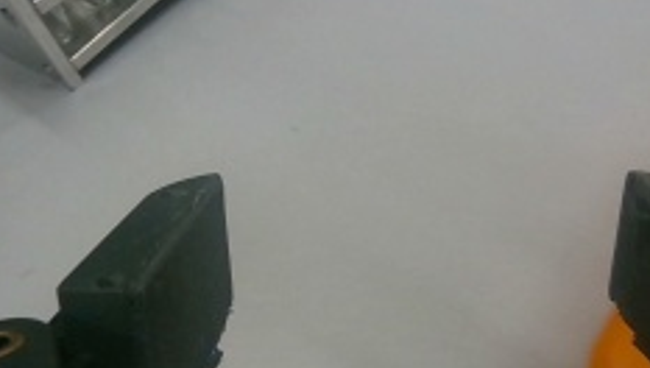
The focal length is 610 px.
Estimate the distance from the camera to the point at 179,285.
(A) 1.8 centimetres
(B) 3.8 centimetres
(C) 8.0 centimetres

C

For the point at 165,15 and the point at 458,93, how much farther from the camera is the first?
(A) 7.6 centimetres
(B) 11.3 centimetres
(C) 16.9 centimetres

A

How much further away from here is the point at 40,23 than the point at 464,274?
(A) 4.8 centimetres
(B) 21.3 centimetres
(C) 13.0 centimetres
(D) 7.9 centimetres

D

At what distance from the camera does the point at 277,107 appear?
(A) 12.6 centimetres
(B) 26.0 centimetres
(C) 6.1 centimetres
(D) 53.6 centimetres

B

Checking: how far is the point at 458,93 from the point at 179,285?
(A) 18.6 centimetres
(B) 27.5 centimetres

A

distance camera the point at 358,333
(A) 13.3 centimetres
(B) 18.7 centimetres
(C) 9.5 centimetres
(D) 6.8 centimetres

B

